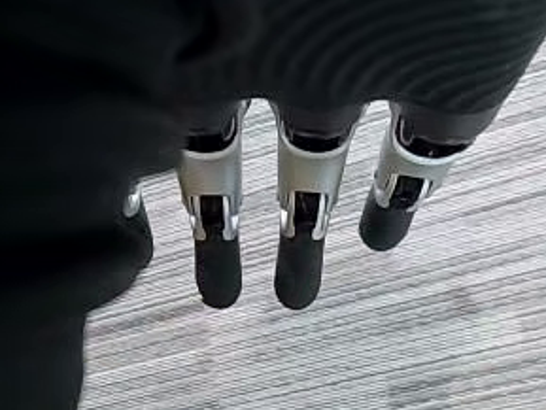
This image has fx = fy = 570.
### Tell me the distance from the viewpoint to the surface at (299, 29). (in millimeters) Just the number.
69

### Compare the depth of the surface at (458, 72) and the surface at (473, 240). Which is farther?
surface at (473, 240)

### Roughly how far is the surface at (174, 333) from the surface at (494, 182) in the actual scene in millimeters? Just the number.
358

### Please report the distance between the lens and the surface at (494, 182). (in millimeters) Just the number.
580

